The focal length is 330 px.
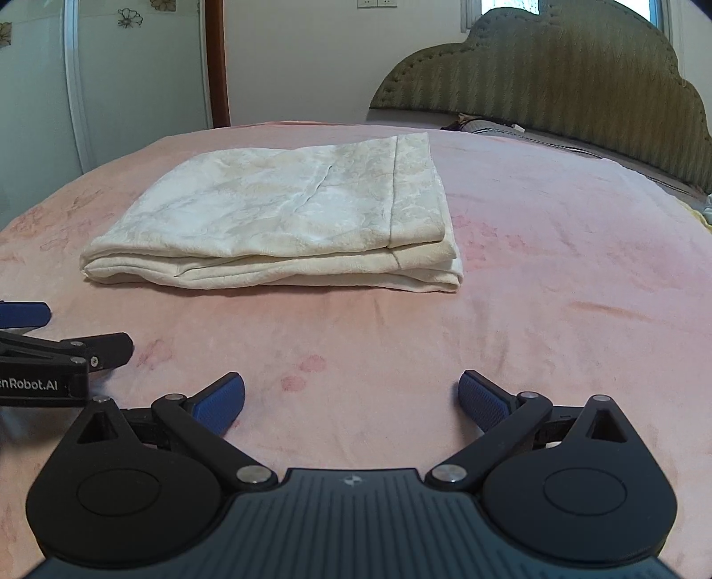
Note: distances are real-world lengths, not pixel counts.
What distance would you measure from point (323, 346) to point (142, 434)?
100 mm

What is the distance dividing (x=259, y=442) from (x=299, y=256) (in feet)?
0.355

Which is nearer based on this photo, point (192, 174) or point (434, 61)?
point (192, 174)

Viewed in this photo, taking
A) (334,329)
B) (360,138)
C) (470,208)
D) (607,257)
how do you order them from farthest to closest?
(360,138) → (470,208) → (607,257) → (334,329)

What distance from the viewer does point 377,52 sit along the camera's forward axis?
1.119 metres

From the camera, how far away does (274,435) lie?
12.3 cm

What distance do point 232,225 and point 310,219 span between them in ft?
0.182

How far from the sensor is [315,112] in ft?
4.388

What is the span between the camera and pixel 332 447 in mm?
119

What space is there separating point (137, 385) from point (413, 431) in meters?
0.135

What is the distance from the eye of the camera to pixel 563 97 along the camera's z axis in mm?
1014

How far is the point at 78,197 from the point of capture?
351 millimetres

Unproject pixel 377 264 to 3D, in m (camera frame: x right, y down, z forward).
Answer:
(0.012, -0.020, 0.188)

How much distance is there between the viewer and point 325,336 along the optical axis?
168mm

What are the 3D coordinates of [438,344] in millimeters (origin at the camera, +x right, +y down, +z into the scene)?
(42, 23, 162)

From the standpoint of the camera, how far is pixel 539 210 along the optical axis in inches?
11.85

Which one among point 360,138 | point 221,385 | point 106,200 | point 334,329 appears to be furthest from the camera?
point 360,138

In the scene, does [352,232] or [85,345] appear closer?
[85,345]

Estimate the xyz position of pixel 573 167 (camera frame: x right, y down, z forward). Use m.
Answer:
(0.395, -0.238, 0.471)

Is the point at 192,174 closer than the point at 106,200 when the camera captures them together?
Yes

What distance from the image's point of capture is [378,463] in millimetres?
114

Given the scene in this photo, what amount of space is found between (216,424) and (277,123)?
0.712 meters

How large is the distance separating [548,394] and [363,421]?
3.43 inches
